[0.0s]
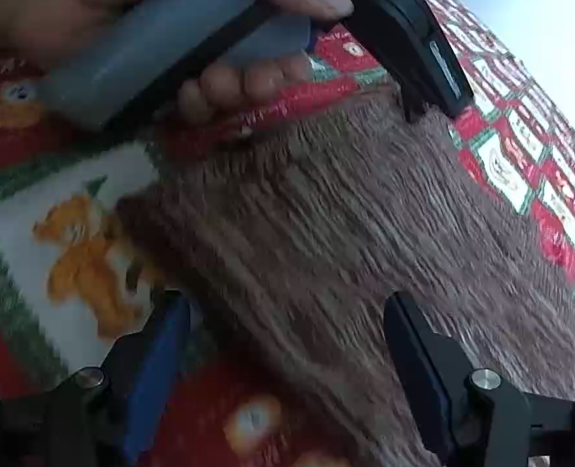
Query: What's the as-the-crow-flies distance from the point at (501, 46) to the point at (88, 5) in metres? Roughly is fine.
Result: 1.15
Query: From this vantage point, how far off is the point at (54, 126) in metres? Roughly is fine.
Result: 0.13
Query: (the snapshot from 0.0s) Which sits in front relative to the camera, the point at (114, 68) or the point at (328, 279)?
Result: point at (114, 68)
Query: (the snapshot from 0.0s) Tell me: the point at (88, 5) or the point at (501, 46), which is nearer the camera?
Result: point at (88, 5)
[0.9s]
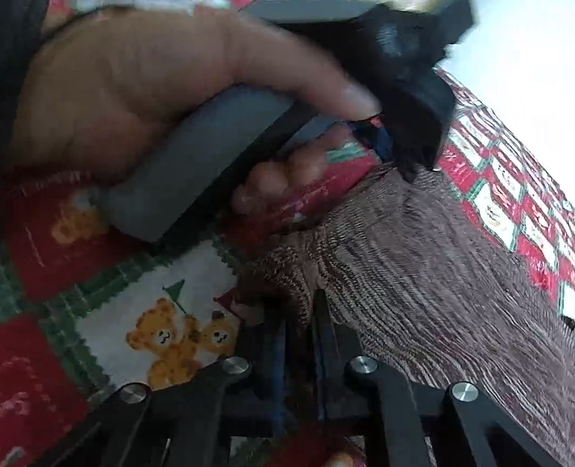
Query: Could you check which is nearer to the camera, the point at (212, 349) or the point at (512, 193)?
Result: point at (212, 349)
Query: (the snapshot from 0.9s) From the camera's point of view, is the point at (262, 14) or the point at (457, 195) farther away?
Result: point at (457, 195)
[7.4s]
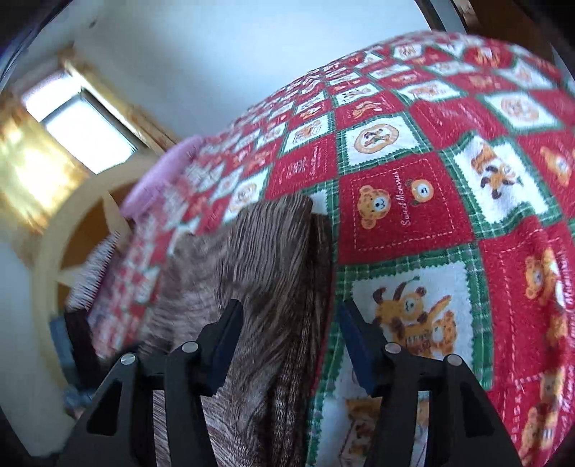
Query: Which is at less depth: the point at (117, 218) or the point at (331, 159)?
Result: point at (331, 159)
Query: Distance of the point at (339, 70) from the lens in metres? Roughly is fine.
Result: 0.49
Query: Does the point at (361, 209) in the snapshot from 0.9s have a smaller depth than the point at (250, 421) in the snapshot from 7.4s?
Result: nope
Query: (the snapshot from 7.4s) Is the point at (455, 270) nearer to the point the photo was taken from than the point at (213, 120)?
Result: yep
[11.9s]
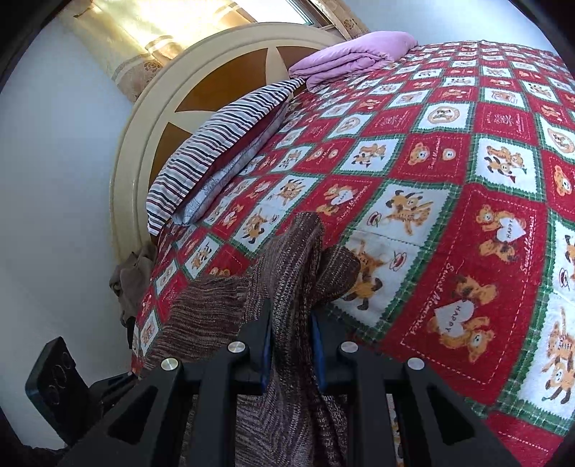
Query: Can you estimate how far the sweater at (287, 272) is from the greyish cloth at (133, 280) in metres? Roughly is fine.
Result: 0.72
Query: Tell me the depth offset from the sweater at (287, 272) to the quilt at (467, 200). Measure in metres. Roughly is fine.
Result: 0.04
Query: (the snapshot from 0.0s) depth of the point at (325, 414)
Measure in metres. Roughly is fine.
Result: 0.12
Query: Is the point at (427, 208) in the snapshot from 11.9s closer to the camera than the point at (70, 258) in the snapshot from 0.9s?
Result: nope
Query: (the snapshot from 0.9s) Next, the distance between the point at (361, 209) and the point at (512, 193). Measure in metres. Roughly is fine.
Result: 0.40
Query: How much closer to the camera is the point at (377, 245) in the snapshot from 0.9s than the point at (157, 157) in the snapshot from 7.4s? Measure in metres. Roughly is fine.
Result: 1.20
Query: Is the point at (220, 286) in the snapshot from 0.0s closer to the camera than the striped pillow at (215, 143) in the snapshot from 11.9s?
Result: yep
